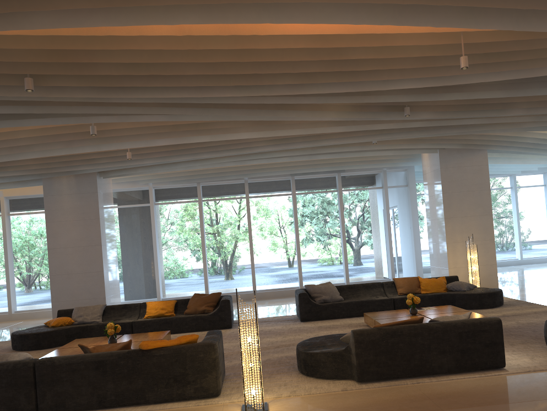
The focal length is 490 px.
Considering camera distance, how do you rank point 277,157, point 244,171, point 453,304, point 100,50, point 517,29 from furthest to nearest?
point 244,171 → point 277,157 → point 453,304 → point 100,50 → point 517,29

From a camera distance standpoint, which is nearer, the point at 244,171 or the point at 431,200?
the point at 431,200

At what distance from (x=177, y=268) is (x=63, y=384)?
9320mm

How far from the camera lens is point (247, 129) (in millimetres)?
8746

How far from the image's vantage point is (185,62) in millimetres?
5925

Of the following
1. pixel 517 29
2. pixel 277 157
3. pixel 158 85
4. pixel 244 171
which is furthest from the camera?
pixel 244 171

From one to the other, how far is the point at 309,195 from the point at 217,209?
9.07 ft

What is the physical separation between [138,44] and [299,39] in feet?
5.92

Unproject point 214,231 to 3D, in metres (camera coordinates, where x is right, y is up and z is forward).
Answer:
(-1.75, -0.78, 14.44)

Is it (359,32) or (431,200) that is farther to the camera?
(431,200)

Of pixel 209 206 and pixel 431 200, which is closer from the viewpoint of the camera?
pixel 431 200

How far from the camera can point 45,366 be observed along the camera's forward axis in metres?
5.02

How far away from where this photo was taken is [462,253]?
472 inches

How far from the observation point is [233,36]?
5695 millimetres

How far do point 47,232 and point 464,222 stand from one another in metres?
10.1

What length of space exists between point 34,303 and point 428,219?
11.3 meters

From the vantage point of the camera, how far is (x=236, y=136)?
884cm

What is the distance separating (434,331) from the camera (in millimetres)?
5182

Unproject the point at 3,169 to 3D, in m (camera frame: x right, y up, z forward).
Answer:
(-5.79, 0.76, 10.71)

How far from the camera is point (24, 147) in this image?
29.6 feet

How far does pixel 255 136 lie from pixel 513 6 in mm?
5018

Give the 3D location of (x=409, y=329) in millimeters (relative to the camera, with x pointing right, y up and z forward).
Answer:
(1475, -1342, 5185)

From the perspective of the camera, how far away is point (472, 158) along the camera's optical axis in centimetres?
1218
